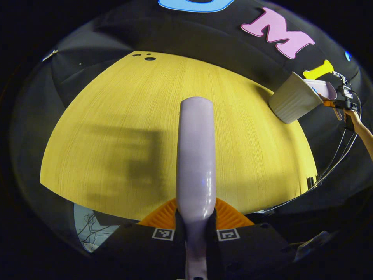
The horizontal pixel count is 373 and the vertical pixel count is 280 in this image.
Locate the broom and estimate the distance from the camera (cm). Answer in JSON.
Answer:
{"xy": [196, 155], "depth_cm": 11.2}

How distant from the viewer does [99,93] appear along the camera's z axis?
0.950 ft

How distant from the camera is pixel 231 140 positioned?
32.3 centimetres

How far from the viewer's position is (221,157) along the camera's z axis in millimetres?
287

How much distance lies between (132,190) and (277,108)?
65.1cm

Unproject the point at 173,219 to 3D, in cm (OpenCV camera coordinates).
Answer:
(-1.3, 7.9, 8.8)

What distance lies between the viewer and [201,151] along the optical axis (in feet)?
0.372

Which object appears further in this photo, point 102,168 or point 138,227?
point 102,168

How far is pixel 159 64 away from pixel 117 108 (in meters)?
0.330

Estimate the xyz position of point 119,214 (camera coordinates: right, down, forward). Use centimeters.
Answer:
(-12.9, 15.5, 16.7)

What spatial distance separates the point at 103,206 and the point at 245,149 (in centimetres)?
38.1

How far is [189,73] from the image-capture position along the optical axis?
451 mm

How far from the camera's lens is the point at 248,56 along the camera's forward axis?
0.449m

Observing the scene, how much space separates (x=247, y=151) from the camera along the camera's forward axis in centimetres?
32.0

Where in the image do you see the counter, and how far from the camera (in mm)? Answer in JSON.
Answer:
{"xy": [132, 128], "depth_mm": 265}

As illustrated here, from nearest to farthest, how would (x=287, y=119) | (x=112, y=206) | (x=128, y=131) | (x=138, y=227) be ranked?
1. (x=138, y=227)
2. (x=112, y=206)
3. (x=128, y=131)
4. (x=287, y=119)

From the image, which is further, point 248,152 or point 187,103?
point 248,152

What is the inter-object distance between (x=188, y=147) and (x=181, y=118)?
37mm

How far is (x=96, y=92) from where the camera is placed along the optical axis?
288 mm
